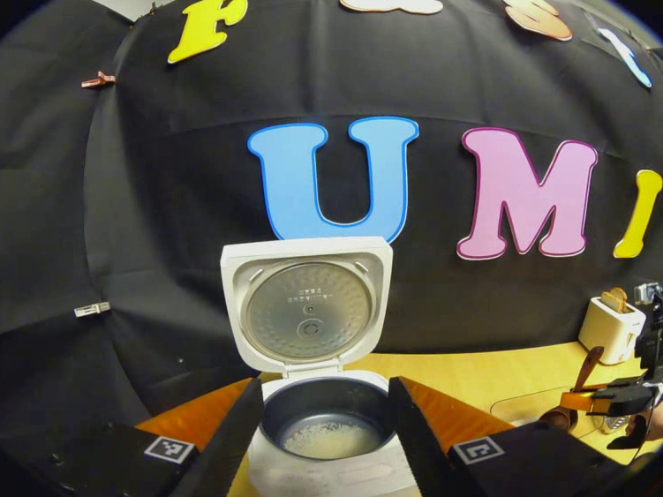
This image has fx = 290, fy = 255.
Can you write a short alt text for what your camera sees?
An open white cooker holding some rice sits between two gripper fingers, in front of a black cloth with colourful letters.
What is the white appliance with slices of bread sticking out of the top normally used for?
It is a toaster, normally used for browning slices of bread.
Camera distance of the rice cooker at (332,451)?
35 cm
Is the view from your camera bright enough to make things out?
Yes, the scene is lit well enough to see the main objects clearly, though the black cloth and the gripper look dark.
